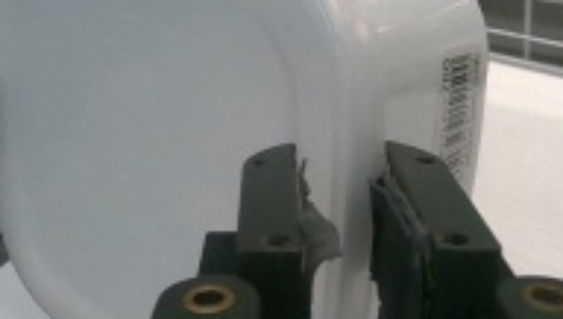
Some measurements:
Where in the image can you see the container?

<148, 86>

How much extra depth does pixel <244, 89> have over pixel <552, 291>? Roughly is fine.

0.06 metres.

